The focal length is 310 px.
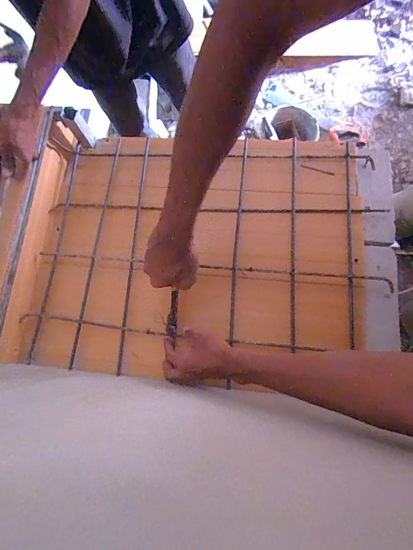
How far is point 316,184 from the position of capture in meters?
0.66

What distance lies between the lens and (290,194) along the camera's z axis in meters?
0.66

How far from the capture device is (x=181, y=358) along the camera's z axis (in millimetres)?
552

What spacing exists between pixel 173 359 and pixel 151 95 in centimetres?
155.4

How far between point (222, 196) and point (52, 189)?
398mm

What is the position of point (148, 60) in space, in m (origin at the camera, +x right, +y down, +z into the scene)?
(-0.159, -0.585, 0.838)

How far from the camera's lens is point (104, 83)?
0.90 m

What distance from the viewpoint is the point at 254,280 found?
2.071 feet

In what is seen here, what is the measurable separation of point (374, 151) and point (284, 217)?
3.814ft

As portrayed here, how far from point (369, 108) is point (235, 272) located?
1476 millimetres

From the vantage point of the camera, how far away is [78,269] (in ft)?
2.24

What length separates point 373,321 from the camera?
0.59m

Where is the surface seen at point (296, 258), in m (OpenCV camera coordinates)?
(0.186, -0.034, 0.636)

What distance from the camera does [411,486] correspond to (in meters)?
0.27

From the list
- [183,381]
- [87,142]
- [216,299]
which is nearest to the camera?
[183,381]

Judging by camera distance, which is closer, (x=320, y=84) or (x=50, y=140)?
(x=50, y=140)

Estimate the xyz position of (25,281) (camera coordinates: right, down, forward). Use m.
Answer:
(-0.390, 0.013, 0.665)

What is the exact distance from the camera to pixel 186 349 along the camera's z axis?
1.820 ft

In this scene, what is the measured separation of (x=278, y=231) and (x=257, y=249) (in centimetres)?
5.9

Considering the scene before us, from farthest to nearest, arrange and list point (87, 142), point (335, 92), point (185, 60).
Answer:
point (335, 92) > point (185, 60) > point (87, 142)

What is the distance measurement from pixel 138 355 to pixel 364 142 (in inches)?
59.33

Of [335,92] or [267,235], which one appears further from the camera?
[335,92]
